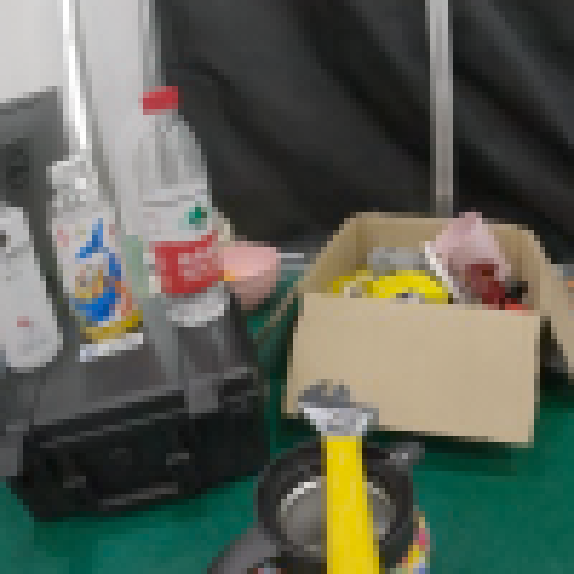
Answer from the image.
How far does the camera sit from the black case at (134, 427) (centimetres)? The camera is 38.6 cm from the black case at (134, 427).
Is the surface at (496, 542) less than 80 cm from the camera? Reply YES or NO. YES
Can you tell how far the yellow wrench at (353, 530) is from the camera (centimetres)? It's roughly 22.2 cm from the lens.
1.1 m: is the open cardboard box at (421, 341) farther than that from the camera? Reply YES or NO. NO
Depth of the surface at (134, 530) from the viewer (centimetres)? It's about 40.3 cm away.
